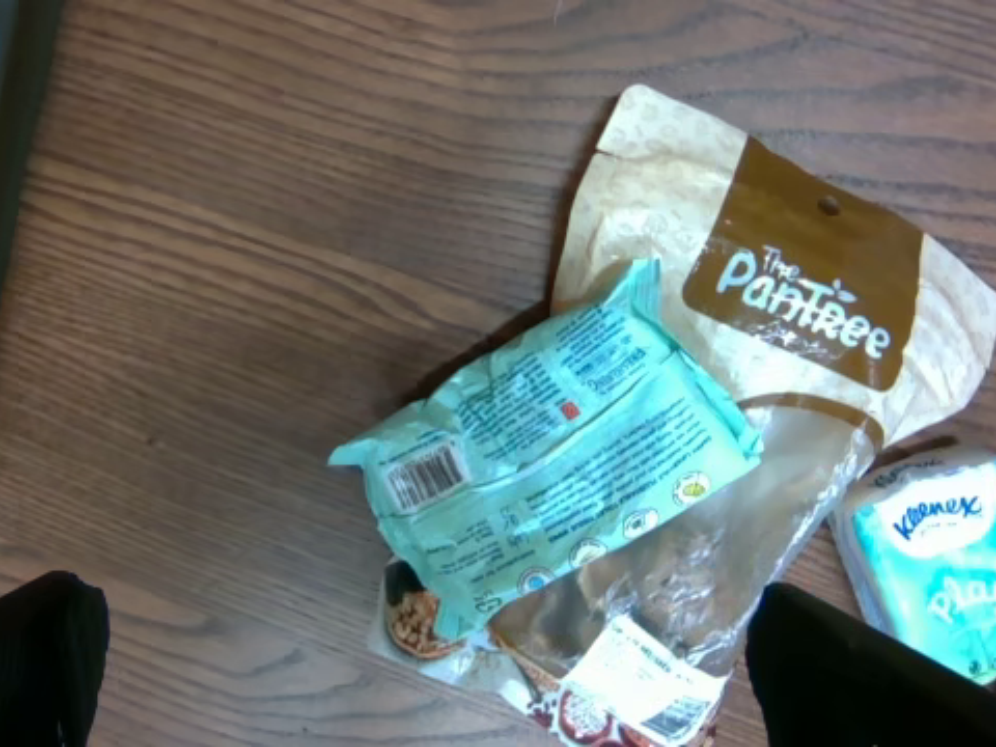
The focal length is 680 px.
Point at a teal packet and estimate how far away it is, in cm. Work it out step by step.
Pixel: (579, 434)
Endpoints: (393, 549), (696, 365)
Size in the image = √((696 - 393)² + (549 - 365)²) = 354 px
Real size ≈ 11.5 cm
Distance from the camera = focal length · real size / size in the image = 680 · 11.5 / 354 = 22.1 cm
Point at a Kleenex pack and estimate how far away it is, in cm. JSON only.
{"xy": [926, 519], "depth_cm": 22.1}
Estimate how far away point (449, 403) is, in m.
0.231
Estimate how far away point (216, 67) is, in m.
0.254
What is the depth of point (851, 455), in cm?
20.6
